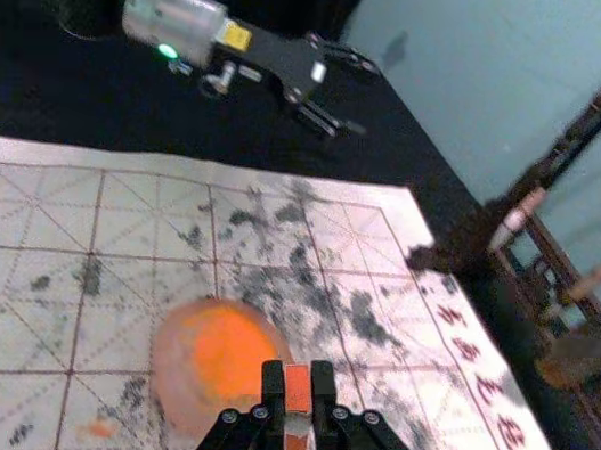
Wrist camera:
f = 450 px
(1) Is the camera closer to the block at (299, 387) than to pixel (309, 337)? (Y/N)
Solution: Y
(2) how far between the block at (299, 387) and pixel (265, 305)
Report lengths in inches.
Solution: approximately 8.1 in
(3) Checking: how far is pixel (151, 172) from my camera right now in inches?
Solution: approximately 16.9 in
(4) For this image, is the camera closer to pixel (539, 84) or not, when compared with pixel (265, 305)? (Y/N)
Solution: N
